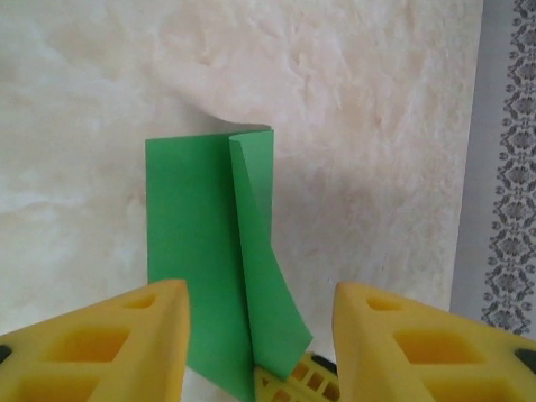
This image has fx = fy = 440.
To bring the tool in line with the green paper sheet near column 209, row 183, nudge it left.
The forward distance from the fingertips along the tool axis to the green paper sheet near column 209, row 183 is 13.4 centimetres.
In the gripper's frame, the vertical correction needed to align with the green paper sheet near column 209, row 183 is 5.2 centimetres down.
